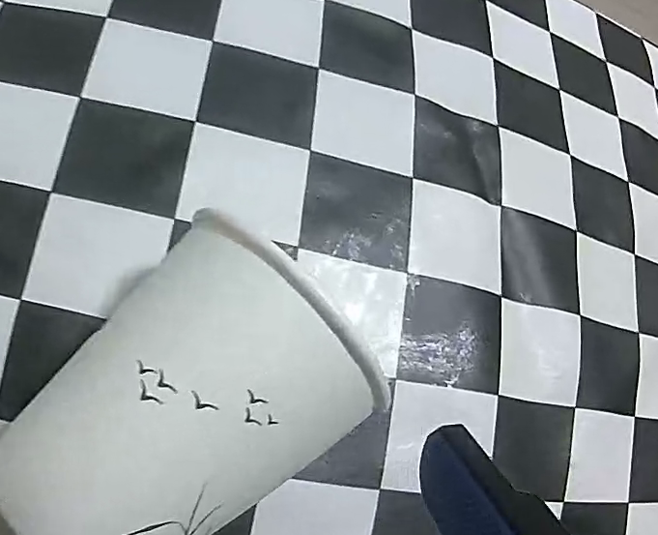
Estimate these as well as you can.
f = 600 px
- the spot at pixel (58, 326) camera distance: 17 centimetres
- distance from the spot at pixel (239, 402) to the spot at pixel (58, 326): 8 centimetres
- farther one between the spot at pixel (239, 402) and the spot at pixel (174, 67): the spot at pixel (174, 67)
- Distance (the spot at pixel (174, 67), the spot at pixel (244, 29)): 4 centimetres
- the spot at pixel (271, 452) distance from viewpoint: 13 centimetres
